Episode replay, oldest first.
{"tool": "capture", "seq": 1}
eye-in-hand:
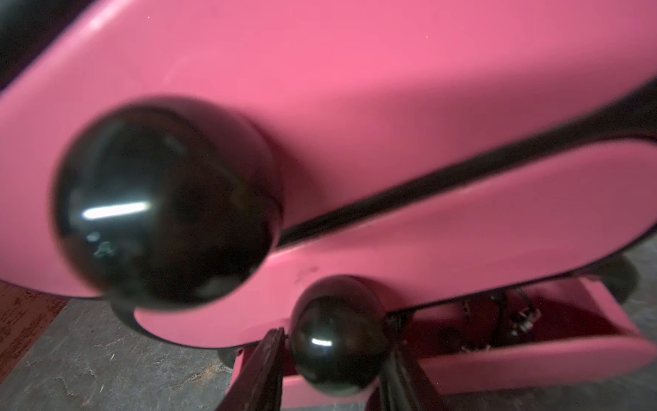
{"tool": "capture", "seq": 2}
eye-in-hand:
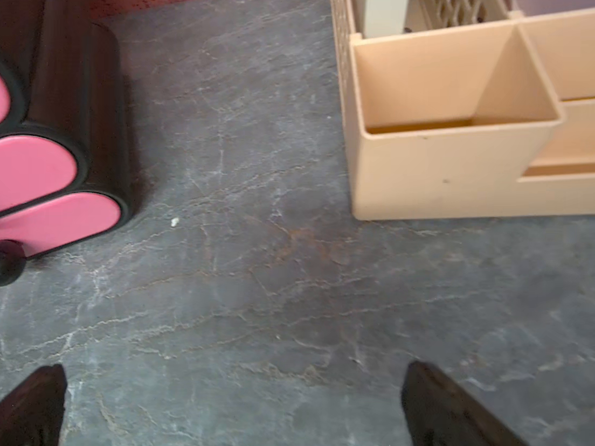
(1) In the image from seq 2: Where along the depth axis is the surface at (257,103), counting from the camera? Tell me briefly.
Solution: 32 cm, roughly.
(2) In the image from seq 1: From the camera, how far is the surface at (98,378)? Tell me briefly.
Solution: Looks like 26 cm.
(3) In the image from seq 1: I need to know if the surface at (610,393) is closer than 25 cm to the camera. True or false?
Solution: True.
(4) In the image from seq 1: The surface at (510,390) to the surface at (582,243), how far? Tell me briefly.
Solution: Looks like 9 cm.
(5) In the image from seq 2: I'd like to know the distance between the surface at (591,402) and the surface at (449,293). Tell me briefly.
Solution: Roughly 7 cm.
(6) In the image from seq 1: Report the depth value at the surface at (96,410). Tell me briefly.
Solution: 24 cm, roughly.
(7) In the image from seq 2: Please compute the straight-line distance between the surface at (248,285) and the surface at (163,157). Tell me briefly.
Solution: Close to 13 cm.
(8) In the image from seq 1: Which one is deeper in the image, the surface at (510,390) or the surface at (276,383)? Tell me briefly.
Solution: The surface at (510,390), it's more distant.
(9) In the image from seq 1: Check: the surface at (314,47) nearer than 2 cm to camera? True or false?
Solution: False.
